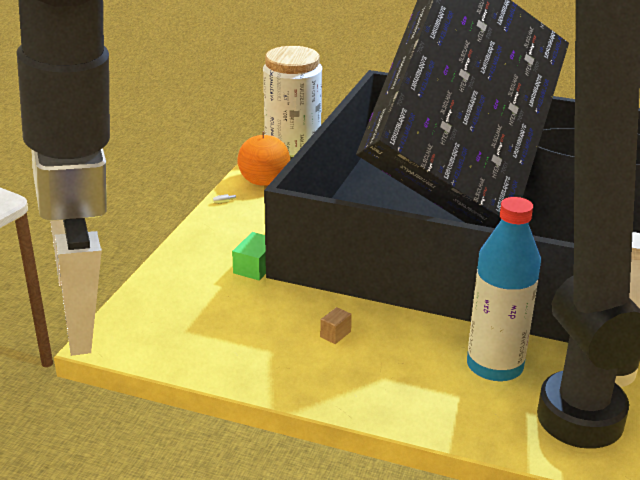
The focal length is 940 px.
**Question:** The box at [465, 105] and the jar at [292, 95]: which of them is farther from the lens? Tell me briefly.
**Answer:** The jar.

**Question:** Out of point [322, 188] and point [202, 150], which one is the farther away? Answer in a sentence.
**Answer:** Point [202, 150] is more distant.

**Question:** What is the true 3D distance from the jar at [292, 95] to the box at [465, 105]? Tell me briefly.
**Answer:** Just about 354 mm.

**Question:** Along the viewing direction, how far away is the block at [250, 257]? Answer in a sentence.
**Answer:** The block at [250, 257] sits about 1112 mm away.

